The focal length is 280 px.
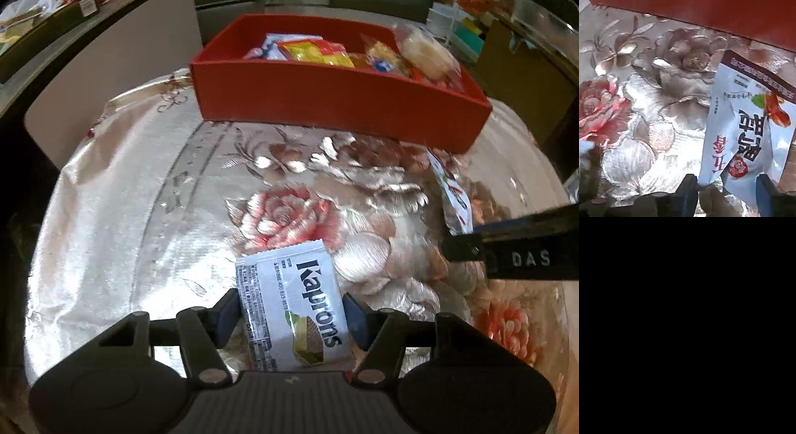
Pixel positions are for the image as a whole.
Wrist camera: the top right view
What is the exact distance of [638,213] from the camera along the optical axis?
83mm

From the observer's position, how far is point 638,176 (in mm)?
191

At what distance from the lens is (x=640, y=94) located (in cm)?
22.0

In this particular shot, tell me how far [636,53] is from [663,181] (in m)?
0.116

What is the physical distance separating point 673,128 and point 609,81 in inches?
3.04

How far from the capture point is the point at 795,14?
0.165m

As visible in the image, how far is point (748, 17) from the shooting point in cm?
19.3

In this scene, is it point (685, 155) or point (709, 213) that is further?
point (685, 155)

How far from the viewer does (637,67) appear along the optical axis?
0.233 meters

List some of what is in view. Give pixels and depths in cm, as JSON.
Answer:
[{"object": "red box", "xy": [729, 0], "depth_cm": 18.8}]

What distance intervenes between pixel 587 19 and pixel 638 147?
0.169 meters

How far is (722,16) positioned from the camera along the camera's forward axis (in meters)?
0.208

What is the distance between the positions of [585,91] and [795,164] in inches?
7.20

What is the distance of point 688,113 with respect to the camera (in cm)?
20.1

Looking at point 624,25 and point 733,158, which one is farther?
point 624,25

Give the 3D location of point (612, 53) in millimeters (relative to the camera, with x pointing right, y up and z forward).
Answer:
(-71, 51, 249)

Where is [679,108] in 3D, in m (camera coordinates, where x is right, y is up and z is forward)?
(-0.006, 0.000, 0.205)

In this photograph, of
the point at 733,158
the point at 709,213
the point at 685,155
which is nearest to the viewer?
the point at 733,158
